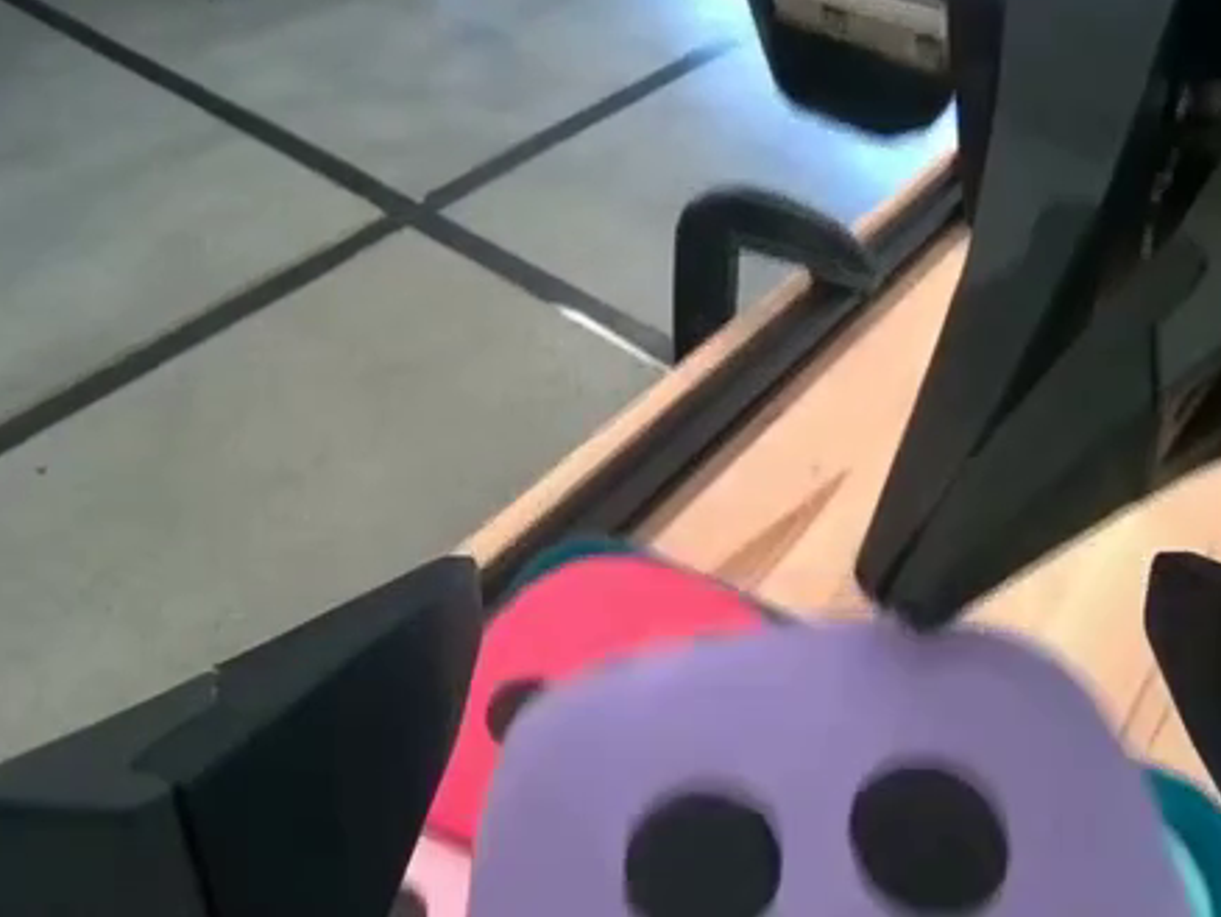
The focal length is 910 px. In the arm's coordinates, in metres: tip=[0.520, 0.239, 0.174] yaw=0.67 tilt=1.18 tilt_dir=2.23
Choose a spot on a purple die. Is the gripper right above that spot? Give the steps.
Purple die: at (809, 787)
Going straight down, the gripper lands at: (823, 628)
Error right in the image ≈ -0.003 m
Error up in the image ≈ -0.020 m
Image right, in the arm's axes = (cos(yaw), sin(yaw)) = (cos(0.67), sin(0.67)) = (0.784, 0.621)
Image up, in the arm's axes = (-sin(yaw), cos(yaw)) = (-0.621, 0.784)
Move = error right * image right + error up * image up = -0.003 * (0.784, 0.621) + (-0.020) * (-0.621, 0.784) = (0.010, -0.018) m
New position = tip + move = (0.520, 0.239) + (0.010, -0.018) = (0.530, 0.221) m
Length of the move = sqrt(0.010^2 + (-0.018)^2) = 0.021 m
Lined up (within 0.02 m)? 0.021 >= 0.02, so no
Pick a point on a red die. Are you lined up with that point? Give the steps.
Red die: at (603, 631)
Going straight down, the gripper lands at: (823, 628)
Error right in the image ≈ -0.042 m
Error up in the image ≈ 0.056 m
Image right, in the arm's axes = (cos(yaw), sin(yaw)) = (cos(0.67), sin(0.67)) = (0.784, 0.621)
Image up, in the arm's axes = (-sin(yaw), cos(yaw)) = (-0.621, 0.784)
Move = error right * image right + error up * image up = -0.042 * (0.784, 0.621) + 0.056 * (-0.621, 0.784) = (-0.068, 0.018) m
New position = tip + move = (0.520, 0.239) + (-0.068, 0.018) = (0.452, 0.257) m
Length of the move = sqrt((-0.068)^2 + 0.018^2) = 0.070 m
Lined up (within 0.02 m)? 0.070 >= 0.02, so no
